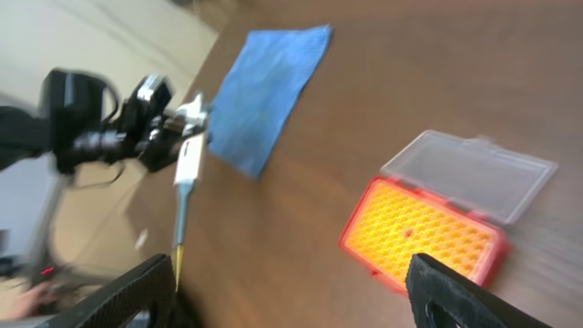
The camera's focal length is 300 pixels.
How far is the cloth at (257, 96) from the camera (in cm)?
63.3
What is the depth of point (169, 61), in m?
1.466
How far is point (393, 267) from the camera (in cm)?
27.0
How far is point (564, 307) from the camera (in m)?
0.232
